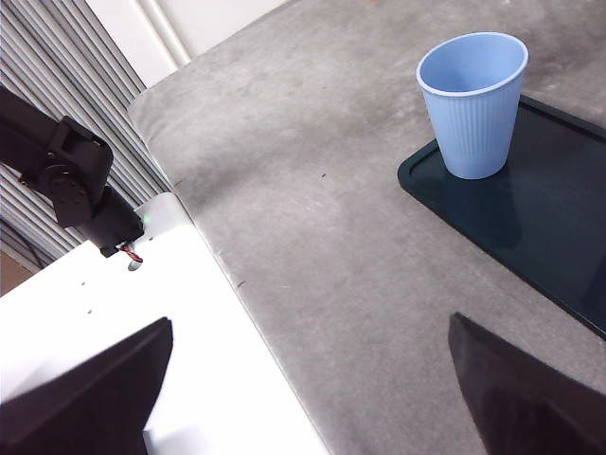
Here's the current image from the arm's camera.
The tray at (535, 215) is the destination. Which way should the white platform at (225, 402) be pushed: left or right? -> right
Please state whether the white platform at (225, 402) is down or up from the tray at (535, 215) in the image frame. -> down
